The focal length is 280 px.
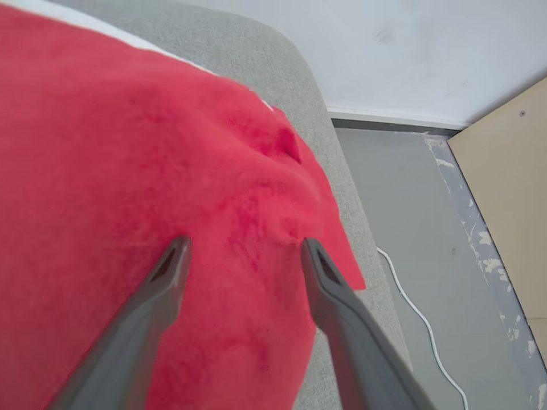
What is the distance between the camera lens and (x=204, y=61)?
0.821 ft

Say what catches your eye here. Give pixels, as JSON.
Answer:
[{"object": "white cable", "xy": [423, 318]}, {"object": "floor", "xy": [396, 187]}]

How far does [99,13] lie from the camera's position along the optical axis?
235mm

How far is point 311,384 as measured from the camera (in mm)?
158

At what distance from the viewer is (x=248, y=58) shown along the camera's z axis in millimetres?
275

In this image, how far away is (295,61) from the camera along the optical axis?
30.1 centimetres

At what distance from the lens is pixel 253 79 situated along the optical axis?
0.261 meters

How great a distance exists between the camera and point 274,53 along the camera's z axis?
29.3 centimetres
